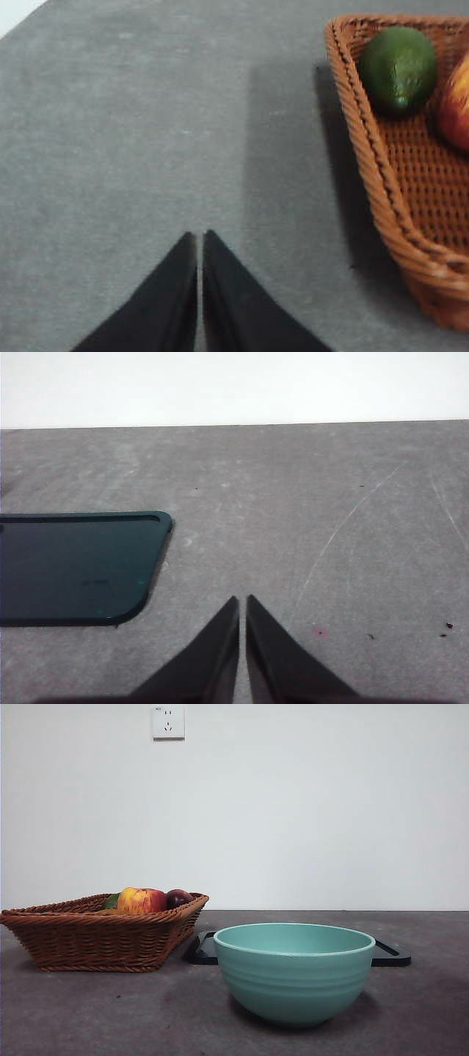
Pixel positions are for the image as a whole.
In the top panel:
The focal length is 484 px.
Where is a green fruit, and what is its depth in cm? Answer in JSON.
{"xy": [397, 68], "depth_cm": 34.8}
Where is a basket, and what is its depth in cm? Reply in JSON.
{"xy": [385, 182], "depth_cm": 23.1}
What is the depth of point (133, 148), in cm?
35.6
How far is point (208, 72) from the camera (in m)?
0.461
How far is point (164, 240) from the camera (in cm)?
28.0
